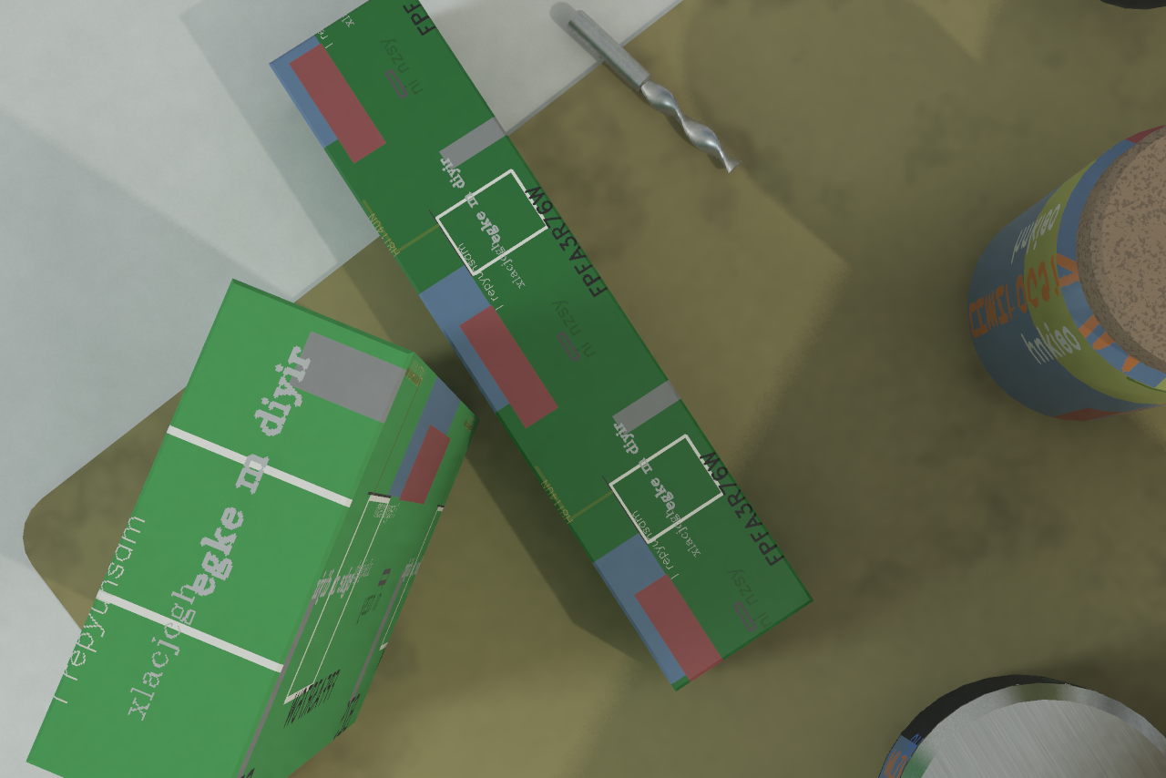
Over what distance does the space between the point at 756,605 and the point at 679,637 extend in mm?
22

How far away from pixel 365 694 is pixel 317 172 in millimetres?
152

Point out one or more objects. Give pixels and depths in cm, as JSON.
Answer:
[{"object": "box", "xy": [260, 554], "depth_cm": 30.1}]

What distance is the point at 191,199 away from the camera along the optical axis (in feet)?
1.635

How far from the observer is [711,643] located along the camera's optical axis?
1.471ft

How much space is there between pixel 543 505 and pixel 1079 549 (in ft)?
0.506

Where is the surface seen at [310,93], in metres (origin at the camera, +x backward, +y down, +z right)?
(-0.461, -0.080, -0.074)

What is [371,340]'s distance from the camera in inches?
11.99

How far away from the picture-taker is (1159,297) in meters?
0.373

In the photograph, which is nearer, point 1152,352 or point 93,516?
point 1152,352

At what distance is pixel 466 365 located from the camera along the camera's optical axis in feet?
1.493

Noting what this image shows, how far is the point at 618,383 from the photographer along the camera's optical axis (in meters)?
0.454

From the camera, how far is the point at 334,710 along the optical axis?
1.363 feet

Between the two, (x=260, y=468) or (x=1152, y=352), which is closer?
(x=260, y=468)

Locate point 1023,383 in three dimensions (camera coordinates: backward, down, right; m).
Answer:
(-0.463, -0.002, 0.120)

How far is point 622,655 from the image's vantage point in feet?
1.591

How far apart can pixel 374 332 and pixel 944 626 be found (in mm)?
184

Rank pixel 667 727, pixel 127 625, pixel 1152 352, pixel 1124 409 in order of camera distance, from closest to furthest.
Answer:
pixel 127 625, pixel 1152 352, pixel 1124 409, pixel 667 727
